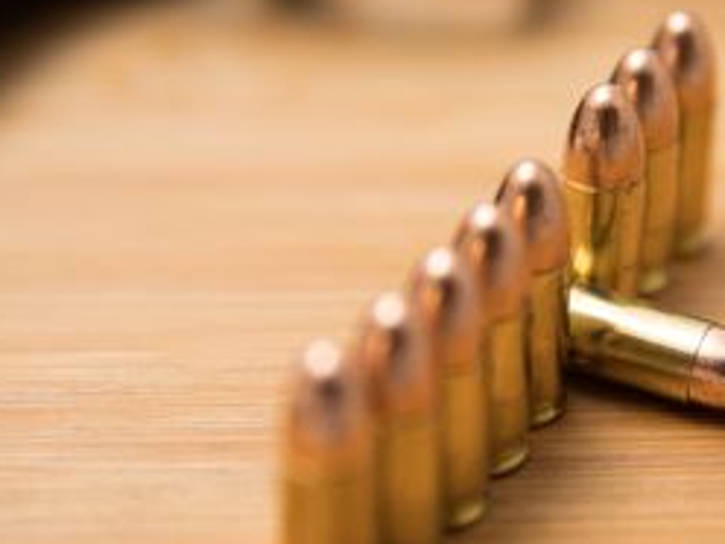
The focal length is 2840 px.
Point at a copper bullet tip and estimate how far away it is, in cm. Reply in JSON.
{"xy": [396, 358], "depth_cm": 27.9}
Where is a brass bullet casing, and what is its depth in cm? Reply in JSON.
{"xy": [328, 501], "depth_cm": 27.5}
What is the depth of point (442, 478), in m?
0.294
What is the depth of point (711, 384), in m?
0.311
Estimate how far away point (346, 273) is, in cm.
34.3
